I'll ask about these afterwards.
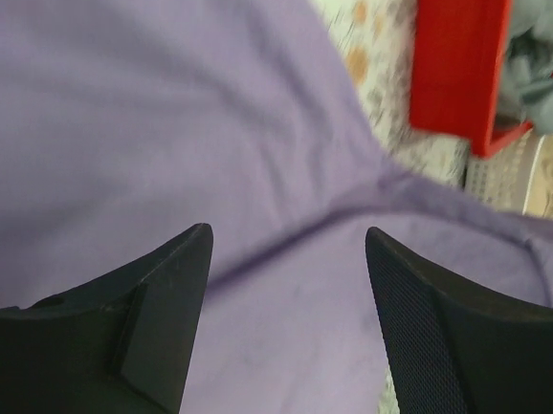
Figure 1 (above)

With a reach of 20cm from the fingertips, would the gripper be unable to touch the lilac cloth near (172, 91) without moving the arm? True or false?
False
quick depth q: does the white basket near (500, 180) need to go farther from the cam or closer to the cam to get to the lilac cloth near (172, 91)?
closer
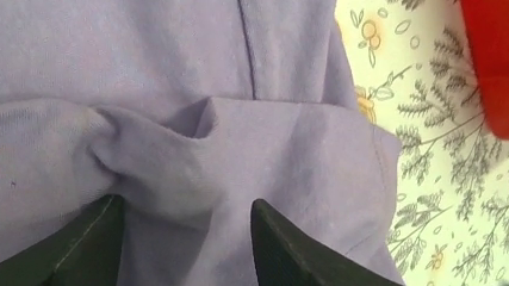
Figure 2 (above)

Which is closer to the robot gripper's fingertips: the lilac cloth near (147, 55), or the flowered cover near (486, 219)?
lilac cloth
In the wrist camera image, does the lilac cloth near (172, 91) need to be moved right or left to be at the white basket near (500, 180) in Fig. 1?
right
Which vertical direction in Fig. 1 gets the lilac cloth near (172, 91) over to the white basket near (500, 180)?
down
